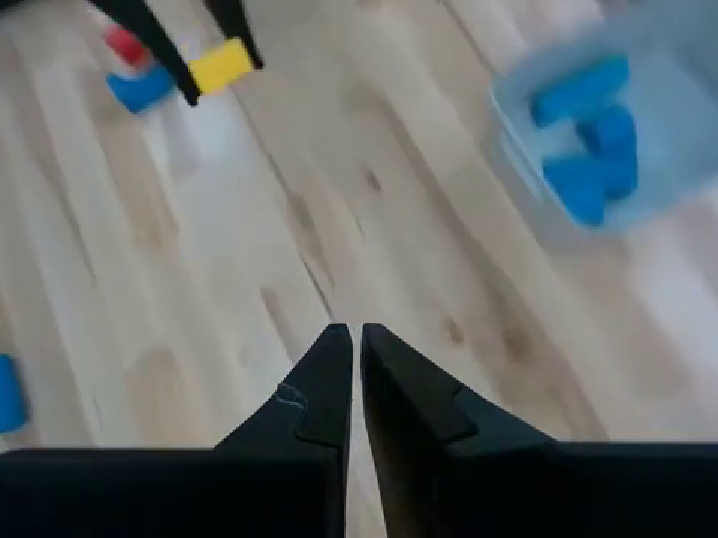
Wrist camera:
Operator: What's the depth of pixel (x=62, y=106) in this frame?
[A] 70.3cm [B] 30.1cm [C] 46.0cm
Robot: [C]
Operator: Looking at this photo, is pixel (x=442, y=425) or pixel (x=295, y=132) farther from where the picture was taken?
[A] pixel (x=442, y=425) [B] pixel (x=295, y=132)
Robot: [B]
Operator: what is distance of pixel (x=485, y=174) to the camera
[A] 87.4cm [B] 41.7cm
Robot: [B]
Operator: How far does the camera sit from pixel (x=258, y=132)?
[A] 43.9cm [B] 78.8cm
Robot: [A]
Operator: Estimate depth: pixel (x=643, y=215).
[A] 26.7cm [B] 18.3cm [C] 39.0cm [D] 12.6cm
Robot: [C]
